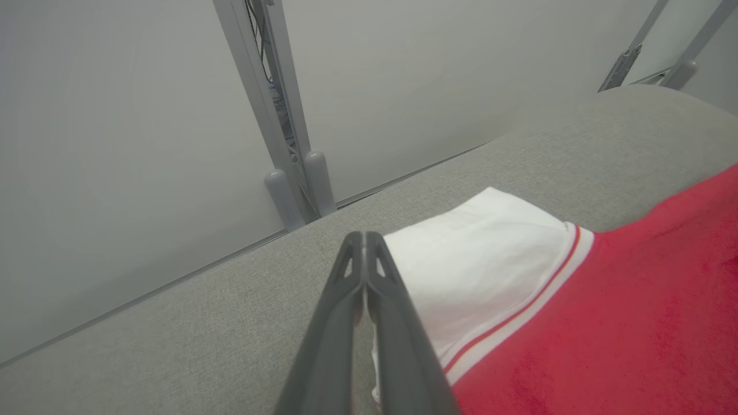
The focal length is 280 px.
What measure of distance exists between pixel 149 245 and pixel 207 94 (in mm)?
256

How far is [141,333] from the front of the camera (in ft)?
0.651

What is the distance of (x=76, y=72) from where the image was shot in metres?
0.254

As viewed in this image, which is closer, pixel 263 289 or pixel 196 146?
pixel 263 289

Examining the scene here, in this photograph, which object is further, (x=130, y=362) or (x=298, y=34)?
(x=298, y=34)

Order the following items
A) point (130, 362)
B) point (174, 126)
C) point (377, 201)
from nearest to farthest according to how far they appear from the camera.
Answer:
point (130, 362)
point (377, 201)
point (174, 126)

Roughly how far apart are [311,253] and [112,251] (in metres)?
0.364

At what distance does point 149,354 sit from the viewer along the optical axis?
7.34 inches

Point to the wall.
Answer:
(116, 116)

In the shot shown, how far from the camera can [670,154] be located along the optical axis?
33.3 cm

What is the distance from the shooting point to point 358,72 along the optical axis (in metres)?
0.432

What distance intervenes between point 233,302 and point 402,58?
16.91 inches

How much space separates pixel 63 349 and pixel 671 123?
733 millimetres

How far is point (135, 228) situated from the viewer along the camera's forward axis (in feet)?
1.307

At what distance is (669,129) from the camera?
375 millimetres

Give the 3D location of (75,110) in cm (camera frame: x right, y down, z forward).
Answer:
(-30.1, -11.3, 27.2)

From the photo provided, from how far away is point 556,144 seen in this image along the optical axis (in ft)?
1.120

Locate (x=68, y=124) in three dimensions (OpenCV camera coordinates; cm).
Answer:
(-31.4, -10.0, 27.7)
